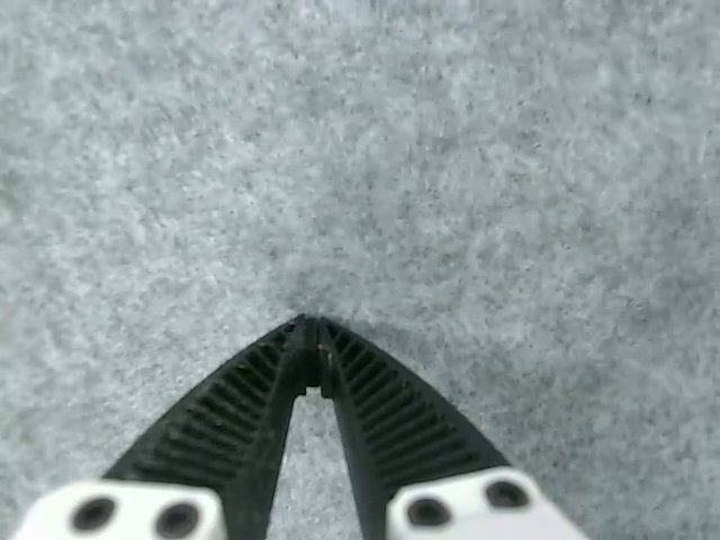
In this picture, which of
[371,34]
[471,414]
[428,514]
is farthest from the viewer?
[471,414]

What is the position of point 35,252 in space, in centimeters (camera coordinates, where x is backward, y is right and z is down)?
(-11.5, -7.1, -0.3)

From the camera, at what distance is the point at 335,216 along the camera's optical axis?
11.5 centimetres

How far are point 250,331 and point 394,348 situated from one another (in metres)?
0.04

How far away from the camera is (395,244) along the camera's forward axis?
11.7cm

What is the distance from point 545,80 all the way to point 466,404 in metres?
0.08

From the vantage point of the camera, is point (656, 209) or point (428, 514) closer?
point (428, 514)

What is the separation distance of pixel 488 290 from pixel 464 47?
0.178ft

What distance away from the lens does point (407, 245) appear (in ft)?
0.39

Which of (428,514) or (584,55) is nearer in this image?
(428,514)

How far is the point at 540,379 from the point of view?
0.13 meters

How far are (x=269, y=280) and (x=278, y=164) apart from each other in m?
0.03

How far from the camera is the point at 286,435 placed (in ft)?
0.35

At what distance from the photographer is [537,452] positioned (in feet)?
0.44

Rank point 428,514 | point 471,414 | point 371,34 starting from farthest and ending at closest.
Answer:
point 471,414 > point 371,34 > point 428,514

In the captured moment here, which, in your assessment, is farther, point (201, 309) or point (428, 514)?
point (201, 309)

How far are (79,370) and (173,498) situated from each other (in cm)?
6.3

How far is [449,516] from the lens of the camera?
73 mm

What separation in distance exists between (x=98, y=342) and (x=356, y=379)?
0.06 metres

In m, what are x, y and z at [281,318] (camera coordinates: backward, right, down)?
(-0.121, -0.017, 0.013)

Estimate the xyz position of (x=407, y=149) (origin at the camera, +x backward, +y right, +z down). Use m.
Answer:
(-0.113, 0.012, -0.025)

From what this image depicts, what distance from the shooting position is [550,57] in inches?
4.33

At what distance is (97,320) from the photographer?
0.12 m
